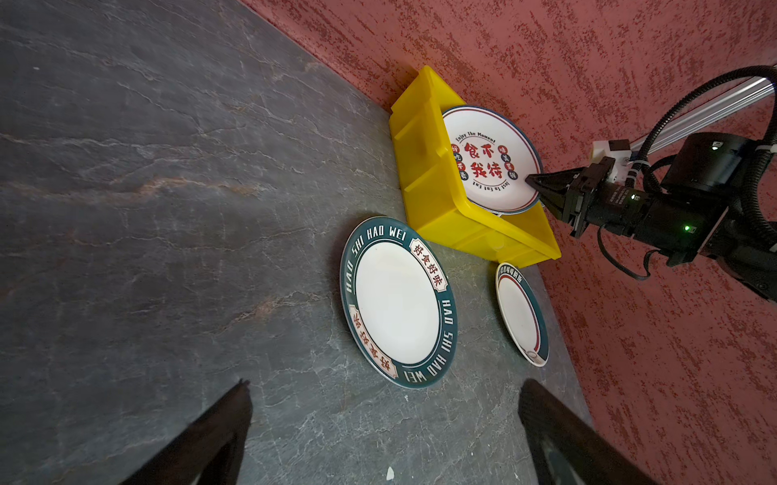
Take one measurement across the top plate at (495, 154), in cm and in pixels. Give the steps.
True span ≈ 18.0 cm
Opposite edges: (481, 107), (514, 214)
Span in pixels = √((514 - 481)² + (214 - 107)²) = 112 px
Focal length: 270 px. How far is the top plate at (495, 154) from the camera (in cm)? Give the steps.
Depth = focal length × true span / span in pixels = 270 × 18.0 / 112 = 43.4 cm
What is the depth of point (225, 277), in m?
0.209
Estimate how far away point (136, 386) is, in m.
0.155
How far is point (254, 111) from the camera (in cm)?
28.9
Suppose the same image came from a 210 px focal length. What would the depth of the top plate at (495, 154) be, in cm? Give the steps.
Depth = focal length × true span / span in pixels = 210 × 18.0 / 112 = 33.8 cm
